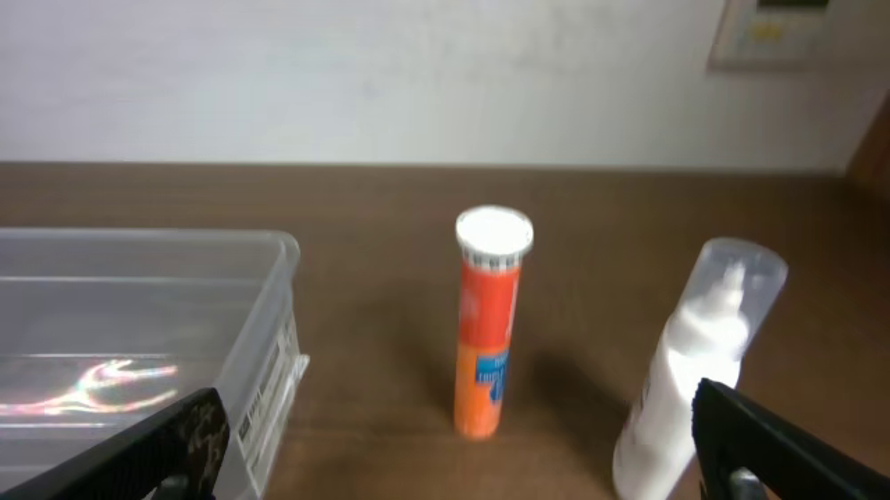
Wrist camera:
Which is closer to the gripper's fingertips, the white bottle at [737, 279] or the white cap at [495, 234]?
The white cap.
In the photo, do the fingertips sit to the right or to the left of the container at [146, 313]?
Right.
In comparison to the container at [146, 313], how is the white cap at [495, 234] placed relative to the camera: farther or closer?
Closer.
The container at [146, 313] is the goal: which vertical direction on screen gets the white cap at [495, 234] there?
Down.
